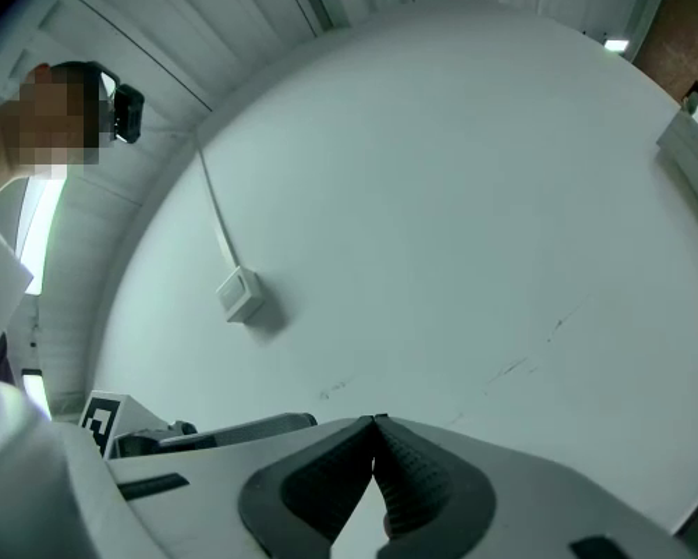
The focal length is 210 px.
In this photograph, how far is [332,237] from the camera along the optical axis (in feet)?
1.34

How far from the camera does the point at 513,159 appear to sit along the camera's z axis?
0.31 m

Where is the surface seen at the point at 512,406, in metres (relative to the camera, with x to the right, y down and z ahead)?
(0.241, 0.186, 0.222)

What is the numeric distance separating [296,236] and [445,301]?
0.32m

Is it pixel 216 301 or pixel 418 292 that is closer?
pixel 418 292

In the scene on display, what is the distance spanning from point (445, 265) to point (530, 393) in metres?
0.24

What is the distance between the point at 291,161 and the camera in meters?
0.52

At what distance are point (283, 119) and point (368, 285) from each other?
25.10 inches

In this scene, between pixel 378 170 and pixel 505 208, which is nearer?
pixel 505 208

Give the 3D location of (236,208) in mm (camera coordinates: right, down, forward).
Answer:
(-311, -199, 549)

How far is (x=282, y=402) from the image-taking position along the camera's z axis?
36.2 cm

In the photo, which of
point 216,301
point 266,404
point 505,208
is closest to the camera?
point 505,208

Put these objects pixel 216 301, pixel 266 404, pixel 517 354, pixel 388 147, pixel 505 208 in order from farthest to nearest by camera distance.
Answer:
1. pixel 216 301
2. pixel 388 147
3. pixel 266 404
4. pixel 505 208
5. pixel 517 354

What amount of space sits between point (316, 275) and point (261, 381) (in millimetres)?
245

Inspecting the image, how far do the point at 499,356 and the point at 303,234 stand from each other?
0.42 metres

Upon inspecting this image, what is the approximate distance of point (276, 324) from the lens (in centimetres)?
40.7

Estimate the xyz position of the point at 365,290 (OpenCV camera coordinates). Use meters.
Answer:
(0.028, 0.019, 0.357)

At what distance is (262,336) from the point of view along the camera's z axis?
413 mm

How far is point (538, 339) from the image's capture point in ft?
0.76

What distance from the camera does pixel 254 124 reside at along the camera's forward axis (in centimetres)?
66.8

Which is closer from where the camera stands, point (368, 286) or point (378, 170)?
point (368, 286)

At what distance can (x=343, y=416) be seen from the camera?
12.42 inches

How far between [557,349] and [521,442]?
0.521 ft
